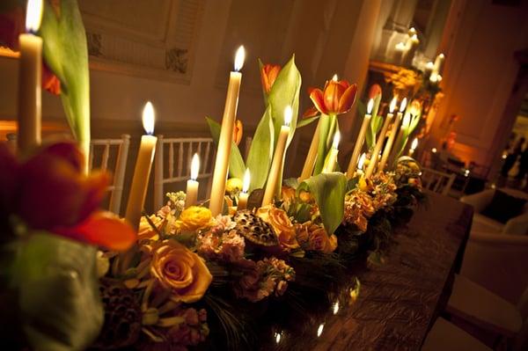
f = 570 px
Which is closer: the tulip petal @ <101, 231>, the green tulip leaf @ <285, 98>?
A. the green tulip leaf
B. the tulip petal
B
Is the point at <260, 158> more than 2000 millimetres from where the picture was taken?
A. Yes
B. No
B
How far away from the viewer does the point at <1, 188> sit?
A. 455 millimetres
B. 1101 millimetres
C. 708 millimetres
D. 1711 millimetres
A
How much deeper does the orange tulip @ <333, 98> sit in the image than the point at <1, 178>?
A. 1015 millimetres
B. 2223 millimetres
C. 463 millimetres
C
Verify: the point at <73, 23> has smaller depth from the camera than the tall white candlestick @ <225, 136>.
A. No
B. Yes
B
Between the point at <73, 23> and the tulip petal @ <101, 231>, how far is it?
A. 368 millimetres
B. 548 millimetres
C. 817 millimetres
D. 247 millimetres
D
